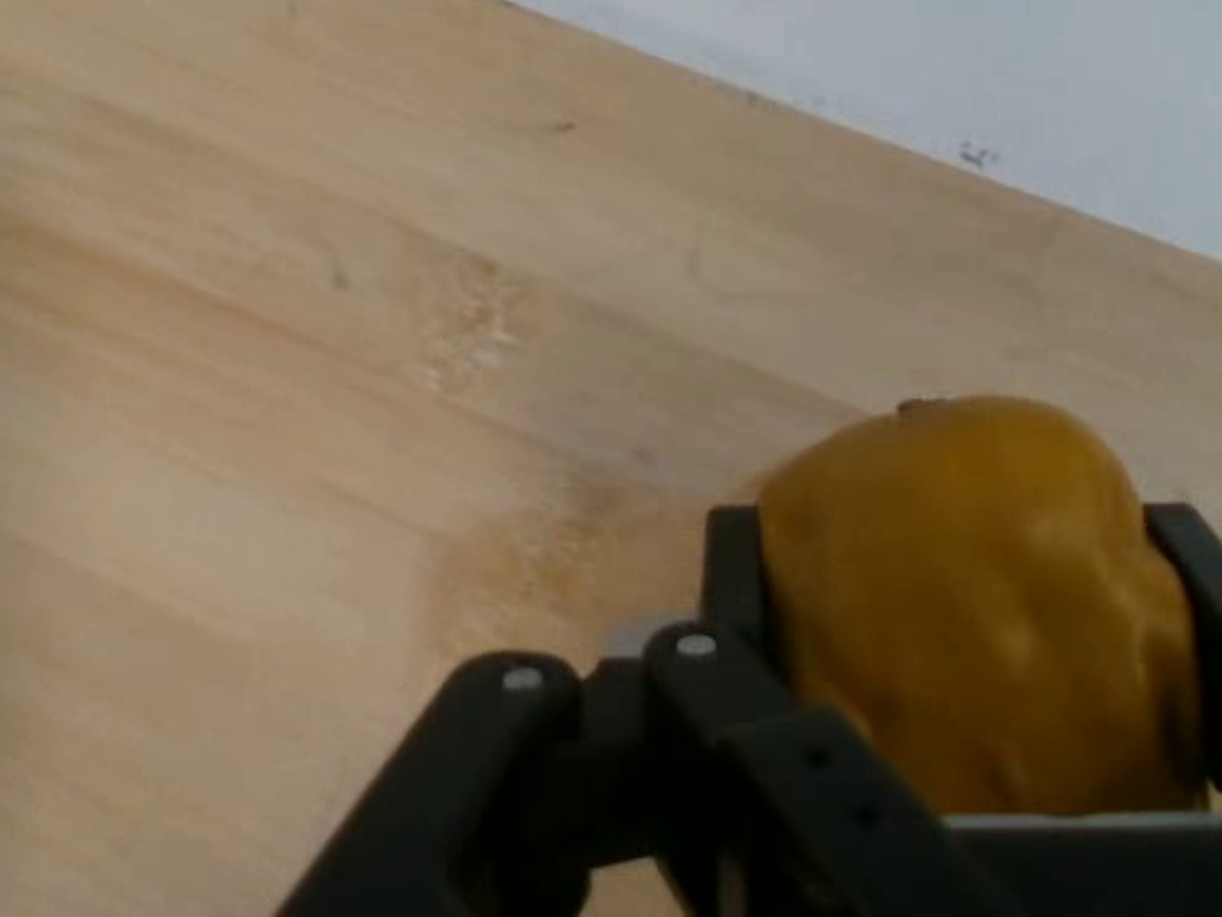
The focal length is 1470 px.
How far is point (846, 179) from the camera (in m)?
0.250
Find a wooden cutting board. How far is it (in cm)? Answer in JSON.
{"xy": [353, 311], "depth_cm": 24.8}
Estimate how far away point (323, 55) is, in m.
0.264
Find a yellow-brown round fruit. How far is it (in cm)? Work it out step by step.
Location: (973, 588)
Edges: (778, 623), (1183, 595)
Size in pixels = √((1183 - 778)² + (623 - 595)²) = 406 px
True size ≈ 4.1 cm
Depth = focal length · true size / size in pixels = 1470 · 4.1 / 406 = 14.8 cm
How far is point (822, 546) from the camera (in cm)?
15.6
